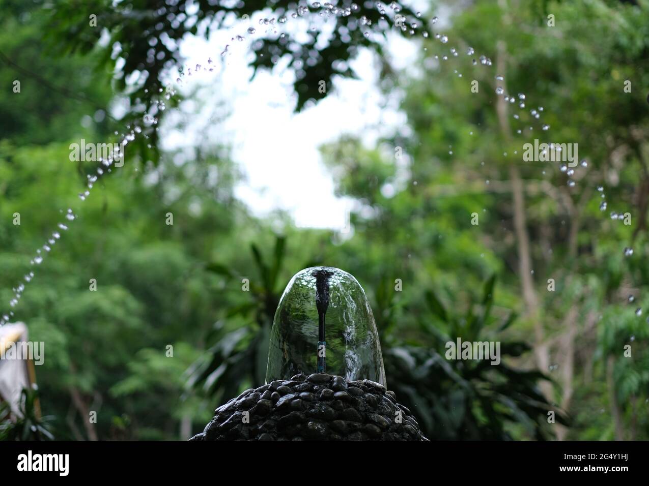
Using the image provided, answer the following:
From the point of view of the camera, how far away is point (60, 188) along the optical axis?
7.47 metres

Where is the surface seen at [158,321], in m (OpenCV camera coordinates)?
(-2.35, 1.10, 9.31)

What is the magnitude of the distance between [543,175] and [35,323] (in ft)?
19.1

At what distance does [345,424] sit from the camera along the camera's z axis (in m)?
1.30

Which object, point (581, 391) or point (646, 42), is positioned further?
point (581, 391)

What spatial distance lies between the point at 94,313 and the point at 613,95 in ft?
20.4

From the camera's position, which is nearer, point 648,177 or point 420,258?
point 648,177

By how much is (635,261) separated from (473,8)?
13.2 feet

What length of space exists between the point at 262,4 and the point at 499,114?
5.27m

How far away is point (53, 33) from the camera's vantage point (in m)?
2.62

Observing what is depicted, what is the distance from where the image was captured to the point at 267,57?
8.74ft

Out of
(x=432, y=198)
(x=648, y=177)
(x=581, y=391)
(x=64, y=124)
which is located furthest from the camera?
(x=64, y=124)

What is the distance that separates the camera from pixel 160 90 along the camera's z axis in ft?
8.39

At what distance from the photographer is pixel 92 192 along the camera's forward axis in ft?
27.2

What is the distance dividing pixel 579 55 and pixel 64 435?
4.75 metres

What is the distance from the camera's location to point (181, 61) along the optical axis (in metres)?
2.56

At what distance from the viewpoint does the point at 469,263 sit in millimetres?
7864

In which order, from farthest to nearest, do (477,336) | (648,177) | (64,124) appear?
(64,124)
(648,177)
(477,336)

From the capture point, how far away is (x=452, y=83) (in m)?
7.75

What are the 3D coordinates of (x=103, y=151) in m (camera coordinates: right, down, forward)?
(-1.13, -0.47, 3.36)

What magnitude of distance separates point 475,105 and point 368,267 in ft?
8.05

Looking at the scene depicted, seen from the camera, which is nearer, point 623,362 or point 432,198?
point 623,362

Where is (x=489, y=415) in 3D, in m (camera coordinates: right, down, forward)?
(0.75, 0.78, 2.99)
